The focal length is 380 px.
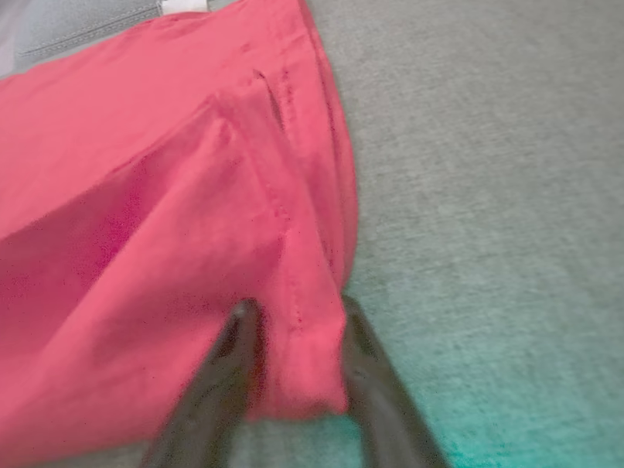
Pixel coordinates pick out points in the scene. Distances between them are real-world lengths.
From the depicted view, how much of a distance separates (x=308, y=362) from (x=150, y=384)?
0.041m

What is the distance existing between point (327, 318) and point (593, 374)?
0.061 metres

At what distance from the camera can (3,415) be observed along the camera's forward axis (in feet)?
0.286

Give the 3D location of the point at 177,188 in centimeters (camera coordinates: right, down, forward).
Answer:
(-4.0, -1.3, 11.3)

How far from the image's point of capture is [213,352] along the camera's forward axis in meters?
0.084

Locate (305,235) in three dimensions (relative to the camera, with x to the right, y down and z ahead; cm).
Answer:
(-0.2, 0.1, 10.8)

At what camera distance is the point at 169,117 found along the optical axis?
165 mm

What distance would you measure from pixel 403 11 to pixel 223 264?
0.158 meters

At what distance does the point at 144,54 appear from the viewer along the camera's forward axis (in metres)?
0.211

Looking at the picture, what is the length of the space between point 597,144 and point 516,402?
87 millimetres

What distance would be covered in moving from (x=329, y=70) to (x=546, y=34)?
0.088m

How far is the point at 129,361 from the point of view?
9.4 cm

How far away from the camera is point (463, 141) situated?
0.429 ft

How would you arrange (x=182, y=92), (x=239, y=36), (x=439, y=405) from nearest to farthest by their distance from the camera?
(x=439, y=405), (x=182, y=92), (x=239, y=36)

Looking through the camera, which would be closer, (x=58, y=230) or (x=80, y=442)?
(x=80, y=442)

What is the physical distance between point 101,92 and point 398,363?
0.643ft

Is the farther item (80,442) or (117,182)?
(117,182)

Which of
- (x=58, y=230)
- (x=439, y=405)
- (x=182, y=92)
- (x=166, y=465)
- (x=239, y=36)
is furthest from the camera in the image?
(x=239, y=36)

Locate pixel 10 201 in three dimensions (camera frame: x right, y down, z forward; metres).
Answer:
(-0.118, -0.013, 0.143)

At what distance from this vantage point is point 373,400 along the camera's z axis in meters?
0.073

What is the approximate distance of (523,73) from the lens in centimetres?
14.9

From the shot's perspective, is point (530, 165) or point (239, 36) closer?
point (530, 165)

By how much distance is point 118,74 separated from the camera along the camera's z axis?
0.206 meters
